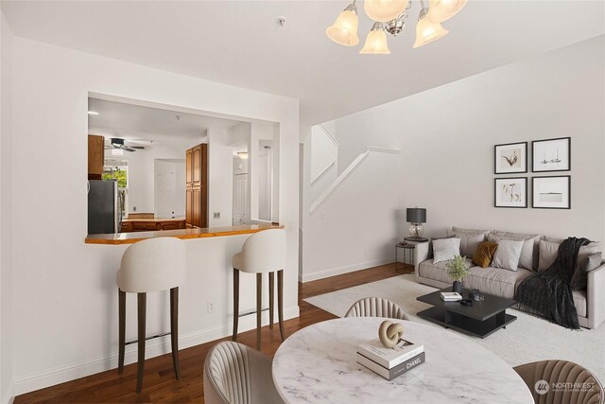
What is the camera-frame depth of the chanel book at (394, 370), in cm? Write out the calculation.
Edges: (357, 361), (425, 360)
Physical span parallel to the image plane ≈ 27.1 cm
Apparent span = √((425 − 357)² + (361 − 360)²) = 68 px
Focal length ≈ 310 px
Depth = focal length × physical span / apparent span = 310 × 27.1 / 68 = 123.5 cm
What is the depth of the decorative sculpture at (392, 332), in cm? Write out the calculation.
Edges: (390, 320), (390, 348)
Physical span parallel to the image plane ≈ 11.8 cm
Apparent span = 348 − 320 = 28 px
Depth = focal length × physical span / apparent span = 310 × 11.8 / 28 = 130.6 cm
